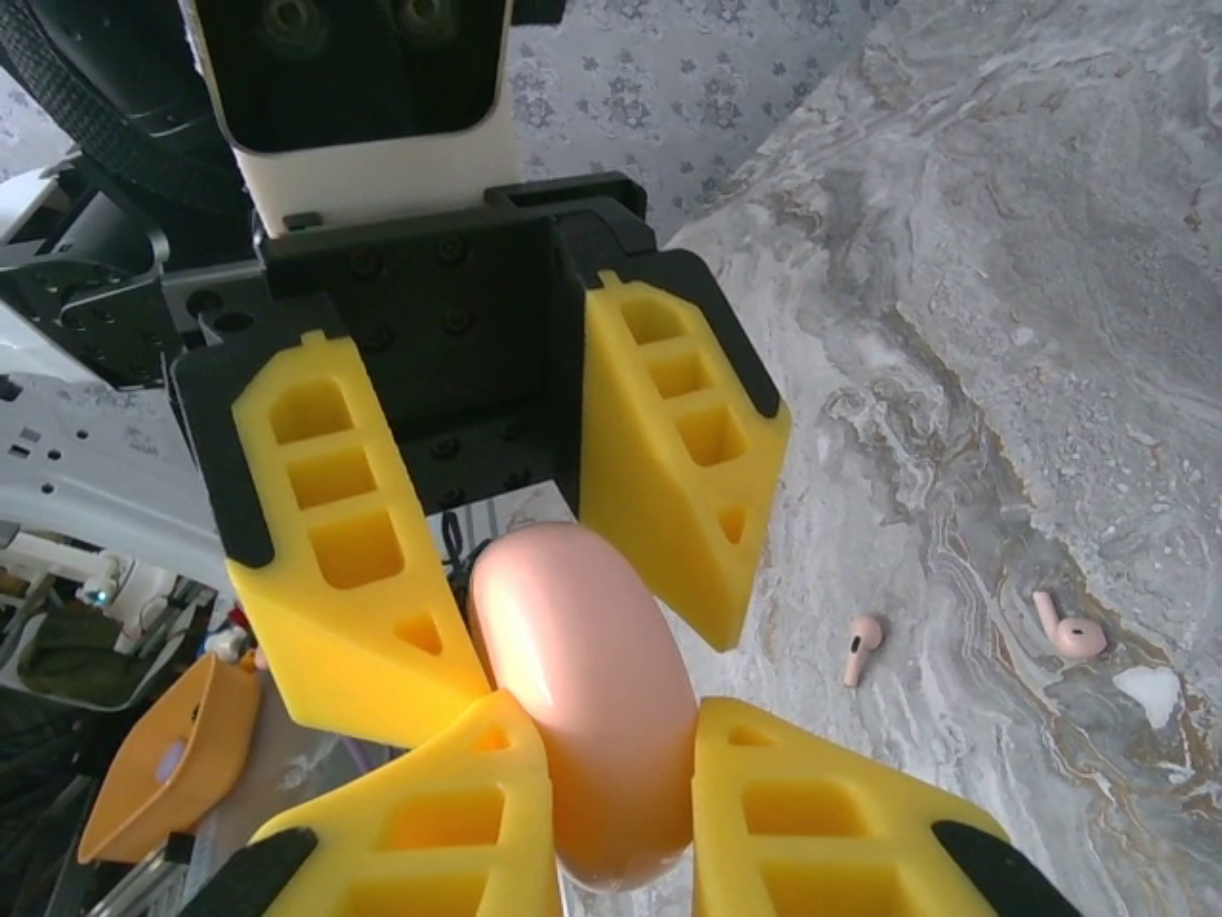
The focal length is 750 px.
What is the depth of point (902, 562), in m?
0.357
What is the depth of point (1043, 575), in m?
0.307
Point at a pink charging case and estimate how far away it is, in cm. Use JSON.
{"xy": [583, 736], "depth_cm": 8.0}
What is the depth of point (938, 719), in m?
0.309
